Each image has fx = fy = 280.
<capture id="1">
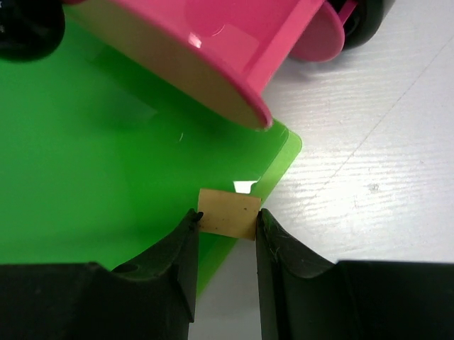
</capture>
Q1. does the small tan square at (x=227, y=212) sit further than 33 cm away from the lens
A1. Nope.

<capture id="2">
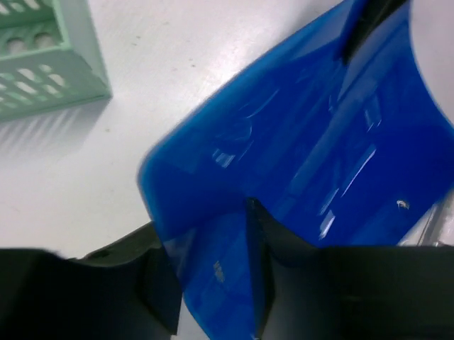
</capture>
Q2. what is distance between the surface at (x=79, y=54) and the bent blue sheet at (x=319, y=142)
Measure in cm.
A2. 20.6 cm.

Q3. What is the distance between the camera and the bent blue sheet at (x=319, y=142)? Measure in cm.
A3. 26.1 cm.

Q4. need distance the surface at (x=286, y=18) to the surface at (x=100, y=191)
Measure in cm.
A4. 24.8 cm.

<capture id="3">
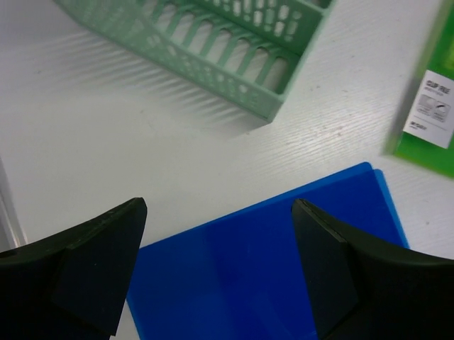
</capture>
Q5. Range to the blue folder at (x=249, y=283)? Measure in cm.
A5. 30.7 cm.

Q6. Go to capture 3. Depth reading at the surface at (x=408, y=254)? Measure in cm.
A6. 7.2 cm.

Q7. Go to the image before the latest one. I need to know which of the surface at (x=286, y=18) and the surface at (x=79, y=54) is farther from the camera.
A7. The surface at (x=286, y=18).

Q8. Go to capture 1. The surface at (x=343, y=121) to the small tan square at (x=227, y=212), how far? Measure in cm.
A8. 8.7 cm.

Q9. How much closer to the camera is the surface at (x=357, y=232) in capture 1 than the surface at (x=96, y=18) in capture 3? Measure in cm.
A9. 11.8 cm.

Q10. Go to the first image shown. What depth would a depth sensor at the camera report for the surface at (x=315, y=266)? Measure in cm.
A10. 7.5 cm.

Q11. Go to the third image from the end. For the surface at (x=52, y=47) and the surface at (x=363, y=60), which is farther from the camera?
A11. The surface at (x=363, y=60).

